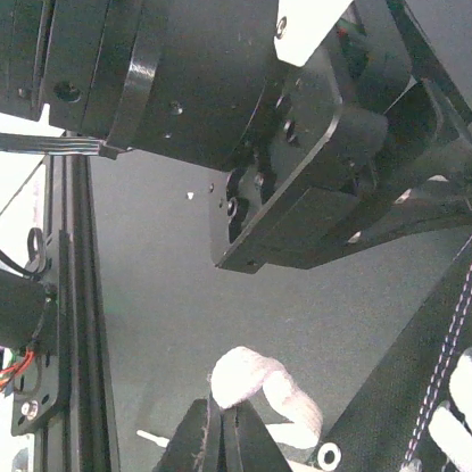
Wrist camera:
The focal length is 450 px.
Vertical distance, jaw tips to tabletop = 9.9 cm.
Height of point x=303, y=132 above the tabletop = 10.7 cm.
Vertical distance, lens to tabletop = 17.3 cm.
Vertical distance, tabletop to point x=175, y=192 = 0.0 cm.
